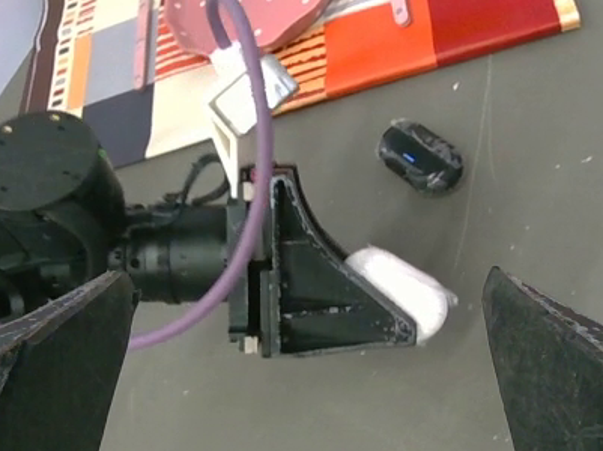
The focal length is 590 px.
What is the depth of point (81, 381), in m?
0.12
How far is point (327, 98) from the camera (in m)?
0.49
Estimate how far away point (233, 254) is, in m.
0.30
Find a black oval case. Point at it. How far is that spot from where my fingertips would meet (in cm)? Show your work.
Where the fingertips would meet: pixel (308, 283), depth ≈ 14.9 cm
Black oval case: pixel (421, 158), depth ≈ 41.2 cm
Forward = object depth - fingertip depth = 41.2 - 14.9 = 26.3 cm
Right of the fingertips ≈ 7.2 cm
Down from the fingertips ≈ -5.1 cm
Straight-line distance = sqrt(forward^2 + right^2 + down^2) = sqrt(26.3^2 + 7.2^2 + (-5.1)^2) = 27.7 cm
